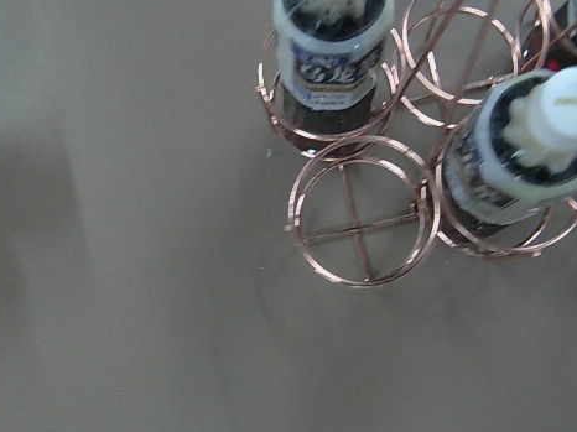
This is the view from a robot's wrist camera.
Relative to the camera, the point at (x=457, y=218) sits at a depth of 13.9 in.
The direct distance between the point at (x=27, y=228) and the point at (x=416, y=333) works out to 12.3 in.
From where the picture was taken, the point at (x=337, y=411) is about 16.8 in away.
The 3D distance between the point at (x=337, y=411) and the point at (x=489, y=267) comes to 6.1 in.
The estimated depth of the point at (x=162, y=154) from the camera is 18.1 in.
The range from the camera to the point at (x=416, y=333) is 16.8 in.
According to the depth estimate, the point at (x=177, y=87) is 18.4 in from the camera.
